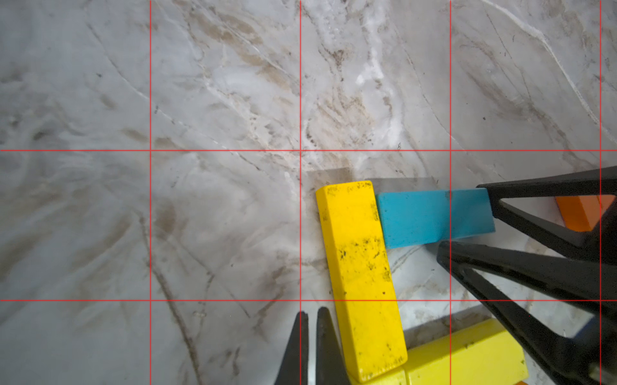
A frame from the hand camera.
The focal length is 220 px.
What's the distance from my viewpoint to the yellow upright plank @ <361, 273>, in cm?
11.0 centimeters
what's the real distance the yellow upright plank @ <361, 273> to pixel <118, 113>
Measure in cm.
13.7 centimeters
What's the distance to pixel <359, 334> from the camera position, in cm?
10.5 centimeters
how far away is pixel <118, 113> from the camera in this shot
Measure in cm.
10.1 centimeters
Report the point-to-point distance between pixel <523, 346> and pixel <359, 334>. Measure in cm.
8.2 centimeters
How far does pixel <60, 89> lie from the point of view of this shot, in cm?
9.6 centimeters
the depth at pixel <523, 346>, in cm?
10.7 centimeters
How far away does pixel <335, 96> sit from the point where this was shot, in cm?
14.0 centimeters
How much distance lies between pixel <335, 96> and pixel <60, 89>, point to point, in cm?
13.6 centimeters
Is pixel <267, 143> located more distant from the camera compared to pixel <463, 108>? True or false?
False
